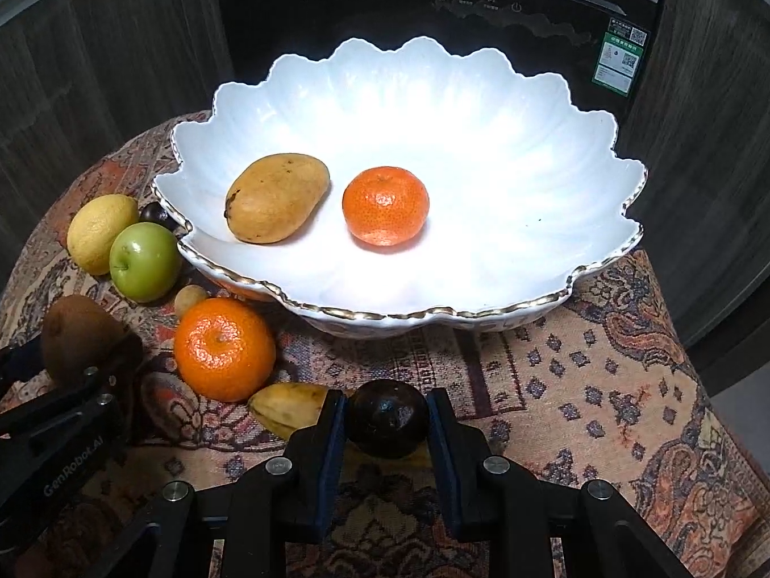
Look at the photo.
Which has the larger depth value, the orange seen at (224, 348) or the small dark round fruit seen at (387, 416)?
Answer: orange
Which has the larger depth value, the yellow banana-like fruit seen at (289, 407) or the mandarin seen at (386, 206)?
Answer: mandarin
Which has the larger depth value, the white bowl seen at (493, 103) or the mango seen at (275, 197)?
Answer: white bowl
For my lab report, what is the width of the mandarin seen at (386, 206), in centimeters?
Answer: 4.5
